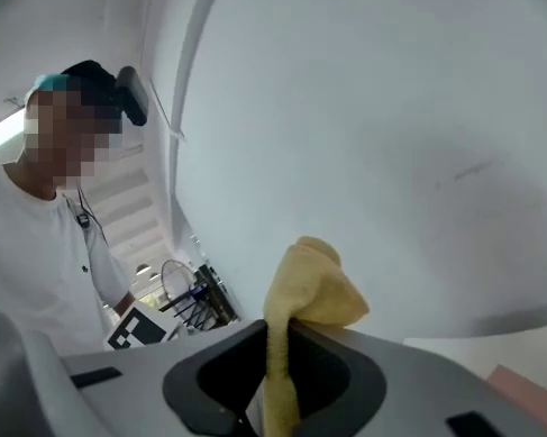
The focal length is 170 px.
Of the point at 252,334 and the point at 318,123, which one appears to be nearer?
the point at 252,334

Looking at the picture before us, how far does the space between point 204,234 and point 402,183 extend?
160.4 cm

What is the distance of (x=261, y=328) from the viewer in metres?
0.088

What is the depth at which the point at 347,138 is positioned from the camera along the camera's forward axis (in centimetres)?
37.2

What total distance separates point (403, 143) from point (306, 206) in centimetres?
32.9

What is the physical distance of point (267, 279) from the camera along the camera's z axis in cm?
96.1

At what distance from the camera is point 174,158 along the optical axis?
4.464 feet

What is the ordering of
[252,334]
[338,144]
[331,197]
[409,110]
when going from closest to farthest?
[252,334] < [409,110] < [338,144] < [331,197]

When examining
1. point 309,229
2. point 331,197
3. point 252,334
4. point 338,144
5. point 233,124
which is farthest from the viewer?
point 233,124

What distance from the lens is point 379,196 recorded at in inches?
14.40

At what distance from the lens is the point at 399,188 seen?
32.4 cm

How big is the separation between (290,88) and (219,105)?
0.405 m

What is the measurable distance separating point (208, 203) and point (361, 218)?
1.052 m

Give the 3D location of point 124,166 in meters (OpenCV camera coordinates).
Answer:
(-2.908, -1.080, 2.693)

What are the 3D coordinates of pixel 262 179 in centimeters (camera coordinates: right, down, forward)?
(-4.4, -15.4, 66.1)

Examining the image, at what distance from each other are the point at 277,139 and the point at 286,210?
9.67 inches

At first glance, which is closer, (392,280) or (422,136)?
(422,136)

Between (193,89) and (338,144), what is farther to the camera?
(193,89)

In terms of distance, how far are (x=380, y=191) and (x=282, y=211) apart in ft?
1.173

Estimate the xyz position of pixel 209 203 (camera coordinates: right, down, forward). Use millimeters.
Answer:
(-455, -109, 1177)

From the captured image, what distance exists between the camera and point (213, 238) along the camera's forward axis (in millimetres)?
1430

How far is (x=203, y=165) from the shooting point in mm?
1004

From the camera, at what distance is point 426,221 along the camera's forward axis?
297 mm
